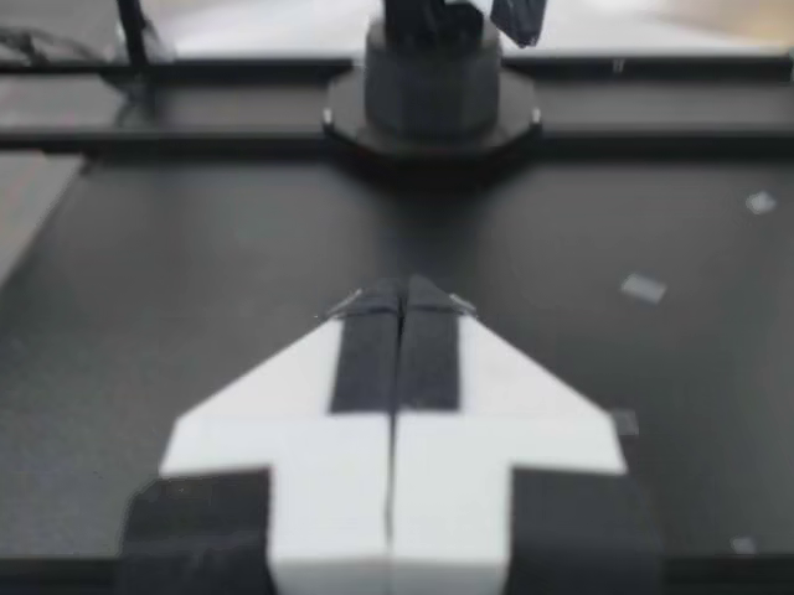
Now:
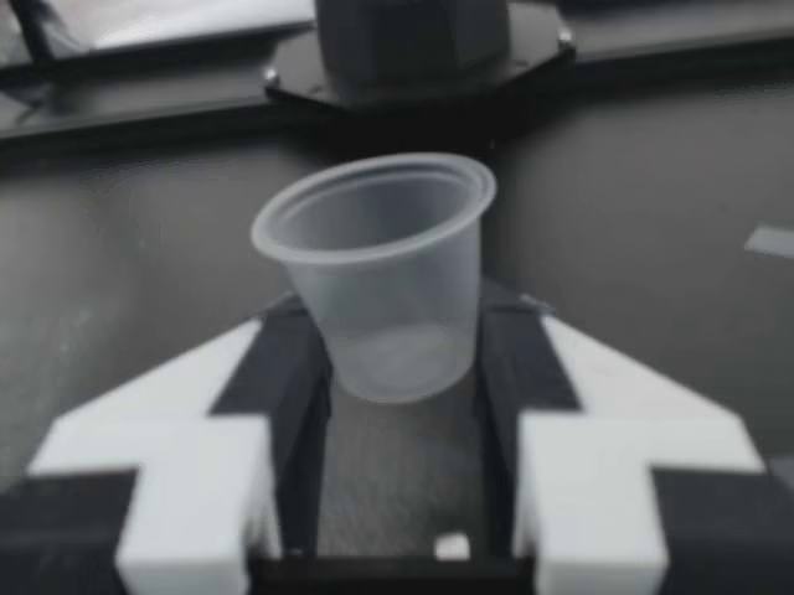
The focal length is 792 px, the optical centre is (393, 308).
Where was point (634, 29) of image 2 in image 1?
[586, 102]
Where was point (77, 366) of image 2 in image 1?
[222, 321]
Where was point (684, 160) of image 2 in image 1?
[597, 221]
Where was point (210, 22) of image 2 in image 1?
[269, 42]
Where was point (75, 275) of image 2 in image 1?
[205, 258]
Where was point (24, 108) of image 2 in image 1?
[123, 100]
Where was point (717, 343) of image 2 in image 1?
[587, 347]
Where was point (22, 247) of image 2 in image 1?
[163, 231]
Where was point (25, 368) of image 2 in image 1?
[189, 319]
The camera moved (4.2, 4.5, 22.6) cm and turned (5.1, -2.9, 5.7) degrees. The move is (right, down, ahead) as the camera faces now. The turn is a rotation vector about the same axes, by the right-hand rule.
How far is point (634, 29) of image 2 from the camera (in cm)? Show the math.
Same point in image 1: (586, 102)
Lens distortion: small
Without the rotation = (586, 102) rotated by (-5.1, 2.9, -5.7) degrees = (607, 154)
Disparity in y = 154 - 29 = 125 px
Pixels from centre = 154 - 308 = -154 px
Depth = (focal length · move down - pixels from centre · move ahead) / disparity = (792 · 4.5 - (-154) · 22.6) / 125 = (3564 - (-3480.4)) / 125 = 7044.4 / 125 = 56.4 cm
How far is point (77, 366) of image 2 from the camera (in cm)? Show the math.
Same point in image 1: (222, 321)
Lens distortion: small
Without the rotation = (222, 321) rotated by (-5.1, 2.9, -5.7) degrees = (268, 406)
Disparity in x = 268 - 77 = 191 px
Pixels from centre = 268 - 393 = -125 px
Depth = (focal length · move right - pixels from centre · move ahead) / disparity = (792 · 4.2 - (-125) · 22.6) / 191 = (3326.4 - (-2825)) / 191 = 6151.4 / 191 = 32.2 cm
